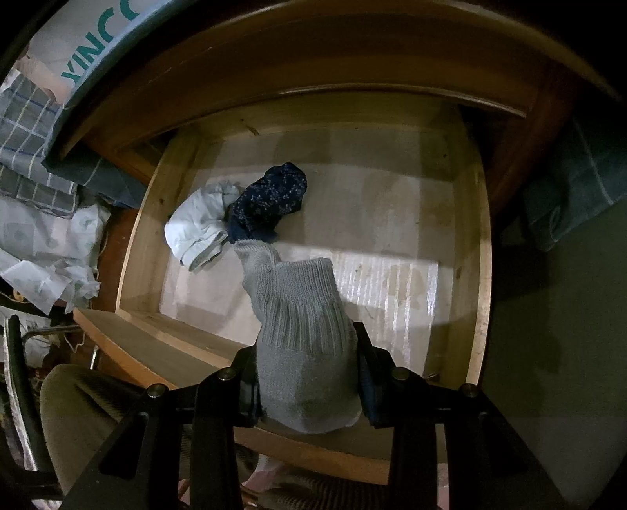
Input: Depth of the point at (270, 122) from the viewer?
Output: 0.283 metres
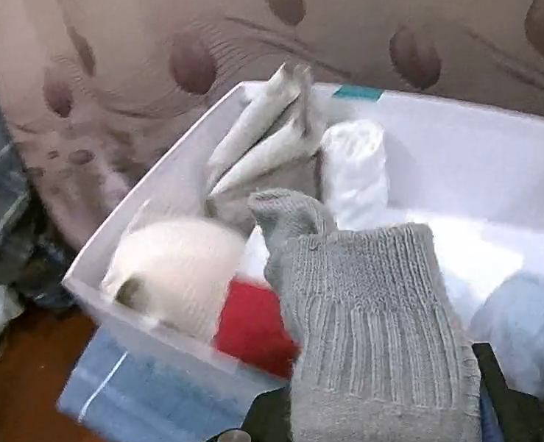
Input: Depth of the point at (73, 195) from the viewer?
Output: 0.733 metres
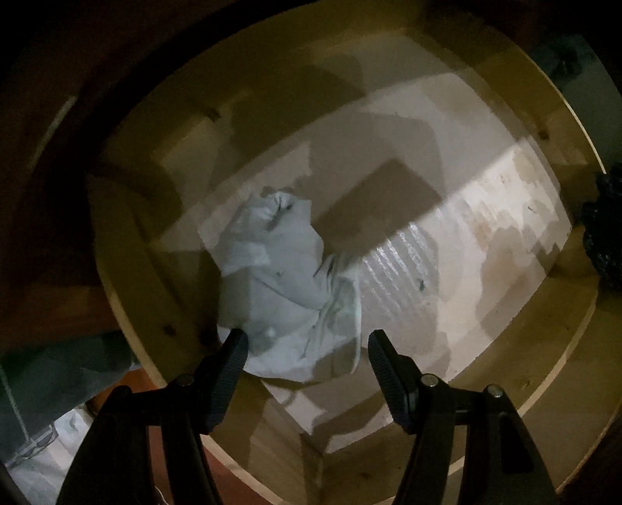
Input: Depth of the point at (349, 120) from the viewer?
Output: 0.145 metres
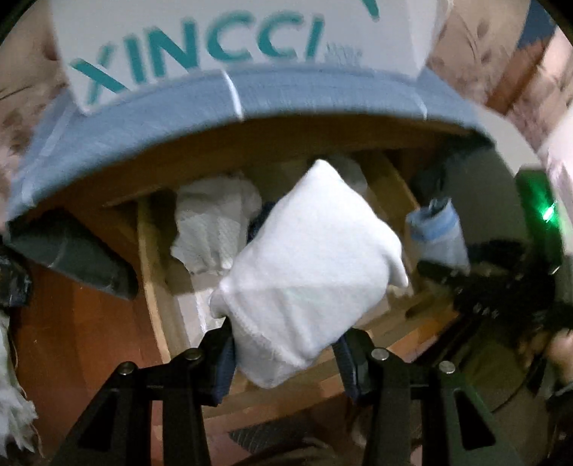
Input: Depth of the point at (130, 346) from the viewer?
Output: 0.443 metres
